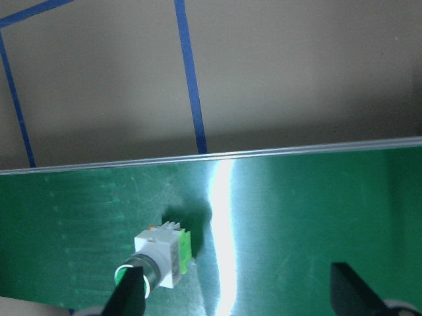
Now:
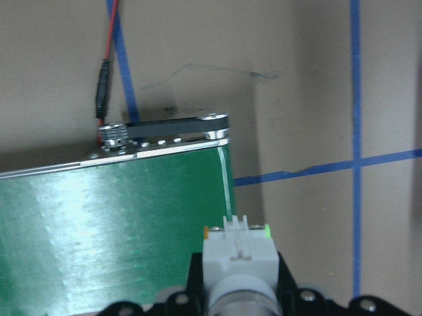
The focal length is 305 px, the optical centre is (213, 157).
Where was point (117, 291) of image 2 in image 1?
out of view
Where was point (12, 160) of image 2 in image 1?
[288, 134]
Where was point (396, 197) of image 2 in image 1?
out of view
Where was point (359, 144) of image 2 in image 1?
out of view
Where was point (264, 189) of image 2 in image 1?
out of view
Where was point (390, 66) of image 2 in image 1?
out of view
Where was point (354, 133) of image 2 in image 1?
out of view
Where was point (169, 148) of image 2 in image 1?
out of view
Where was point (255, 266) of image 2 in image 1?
moved
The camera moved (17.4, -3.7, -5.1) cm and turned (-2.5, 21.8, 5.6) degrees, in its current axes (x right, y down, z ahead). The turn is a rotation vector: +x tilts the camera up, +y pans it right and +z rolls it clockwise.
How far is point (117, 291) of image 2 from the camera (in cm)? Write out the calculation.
In image 1: out of view, so can't triangulate
Depth by eye ≈ 30.1 cm
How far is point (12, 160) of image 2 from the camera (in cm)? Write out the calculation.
In image 1: (288, 134)
Lens distortion: small
Corrected for the turn = (288, 134) rotated by (2.5, -21.8, -5.6) degrees = (167, 120)
Disparity in x = 167 - 12 = 155 px
Pixels from centre = 167 - 213 = -46 px
Depth = (focal length · move right - pixels from centre · move ahead) / disparity = (305 · 17.4 - (-46) · (-5.1)) / 155 = (5307 - 234.6) / 155 = 5072.4 / 155 = 32.7 cm
